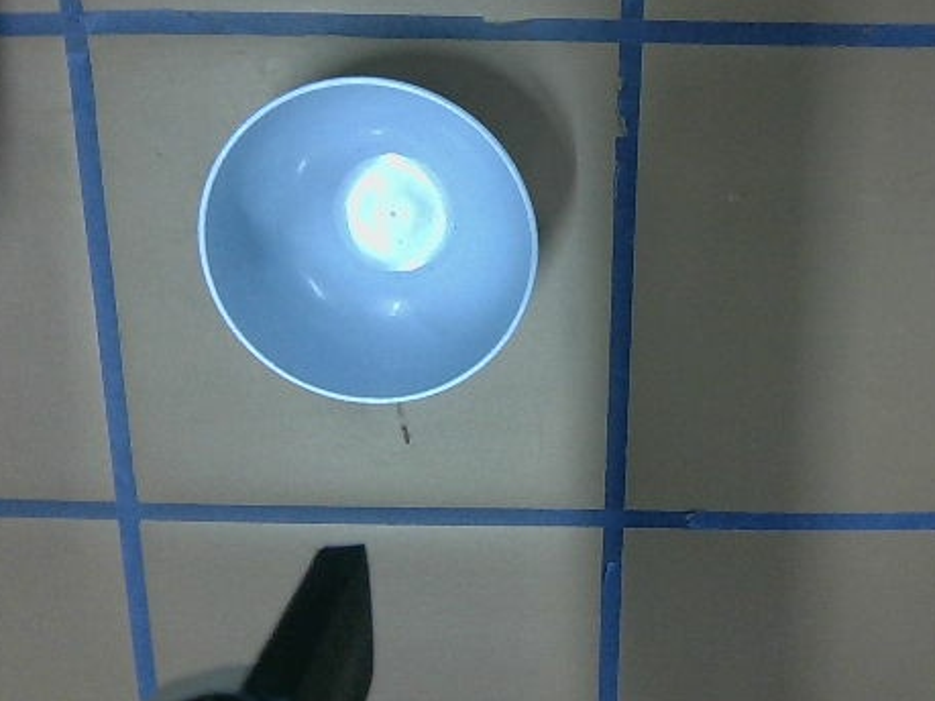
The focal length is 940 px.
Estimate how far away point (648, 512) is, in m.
0.471
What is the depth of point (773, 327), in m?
0.446
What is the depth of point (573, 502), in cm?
47.0
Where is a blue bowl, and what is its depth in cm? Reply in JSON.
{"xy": [365, 229], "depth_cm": 42.8}
